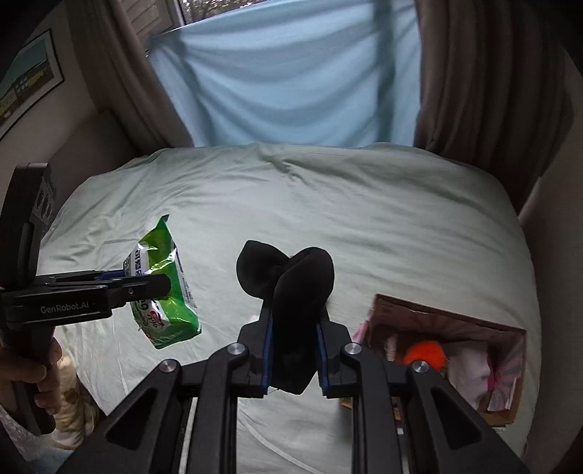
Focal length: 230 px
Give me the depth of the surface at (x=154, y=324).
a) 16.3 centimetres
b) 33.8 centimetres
a)
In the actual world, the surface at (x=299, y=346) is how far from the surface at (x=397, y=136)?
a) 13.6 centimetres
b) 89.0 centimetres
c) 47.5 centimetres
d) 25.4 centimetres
b)
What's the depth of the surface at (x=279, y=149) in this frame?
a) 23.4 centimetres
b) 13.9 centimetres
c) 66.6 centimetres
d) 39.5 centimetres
c)
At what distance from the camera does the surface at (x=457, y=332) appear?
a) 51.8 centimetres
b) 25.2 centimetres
b)
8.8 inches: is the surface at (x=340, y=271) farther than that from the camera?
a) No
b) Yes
b)
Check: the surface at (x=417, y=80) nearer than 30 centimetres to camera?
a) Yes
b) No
b)
